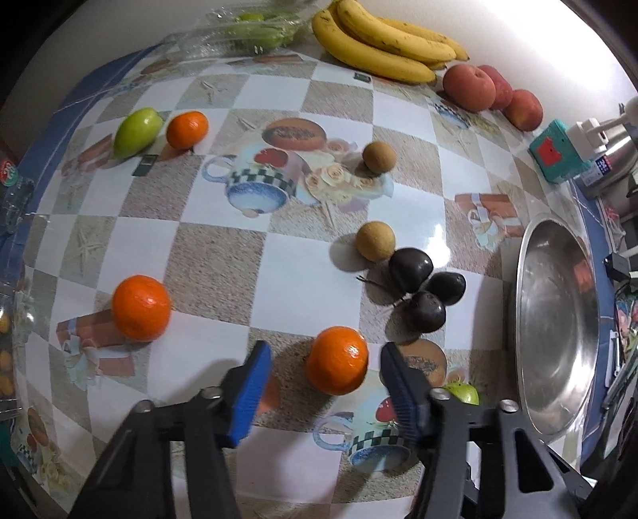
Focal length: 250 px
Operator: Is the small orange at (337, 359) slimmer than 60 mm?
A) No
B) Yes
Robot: B
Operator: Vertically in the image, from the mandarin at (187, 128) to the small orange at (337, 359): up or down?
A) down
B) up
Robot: A
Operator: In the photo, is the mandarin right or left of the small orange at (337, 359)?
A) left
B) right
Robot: A
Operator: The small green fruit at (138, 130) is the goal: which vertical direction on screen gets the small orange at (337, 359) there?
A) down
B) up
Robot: B
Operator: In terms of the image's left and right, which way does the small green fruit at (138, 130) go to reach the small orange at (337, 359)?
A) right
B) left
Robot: A
